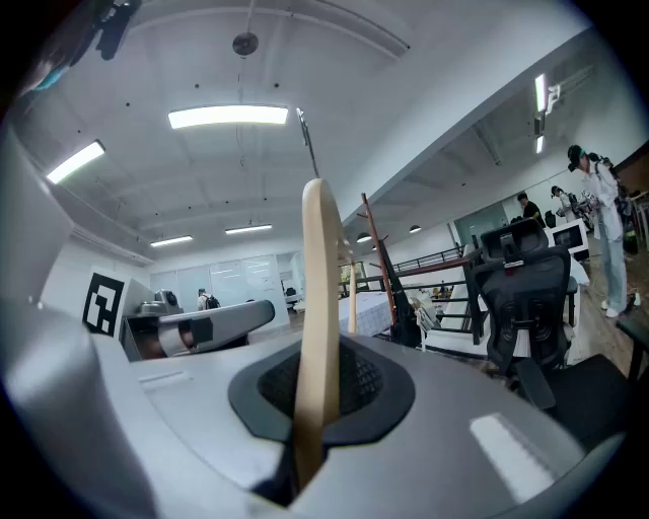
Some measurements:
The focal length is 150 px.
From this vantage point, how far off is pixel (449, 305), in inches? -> 125.2in
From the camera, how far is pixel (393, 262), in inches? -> 314.6in
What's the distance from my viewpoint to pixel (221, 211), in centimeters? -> 367.9cm
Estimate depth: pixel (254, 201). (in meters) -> 3.954m
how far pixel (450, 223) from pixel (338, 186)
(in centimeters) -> 537.9cm
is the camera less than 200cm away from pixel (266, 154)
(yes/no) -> no
